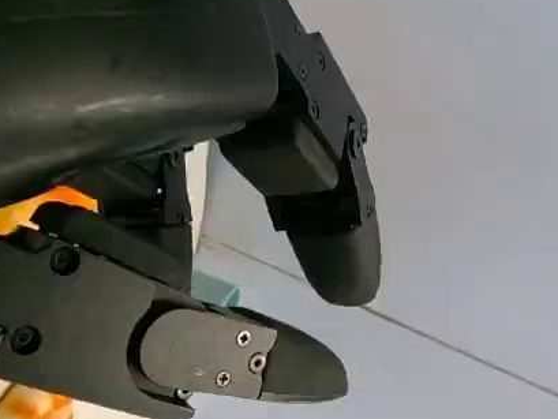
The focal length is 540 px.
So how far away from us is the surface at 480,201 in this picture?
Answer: 53.0 cm
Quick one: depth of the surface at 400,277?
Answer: 59.0 cm
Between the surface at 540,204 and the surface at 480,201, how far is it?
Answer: 5.5 cm
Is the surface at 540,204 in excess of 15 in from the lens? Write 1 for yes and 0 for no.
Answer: 1
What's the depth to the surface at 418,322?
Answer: 59.9 cm
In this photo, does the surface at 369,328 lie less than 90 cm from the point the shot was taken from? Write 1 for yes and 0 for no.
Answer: 1
